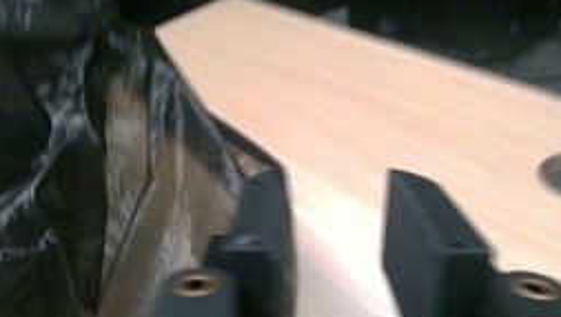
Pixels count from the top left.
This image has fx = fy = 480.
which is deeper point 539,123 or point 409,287 Point 539,123.
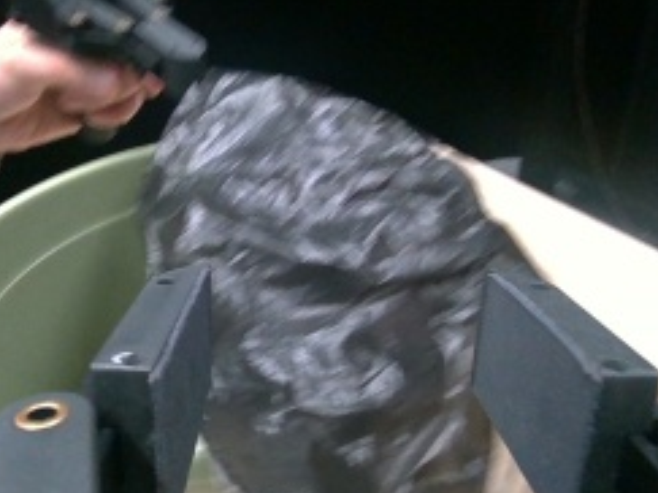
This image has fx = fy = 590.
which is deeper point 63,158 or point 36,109 Point 63,158.
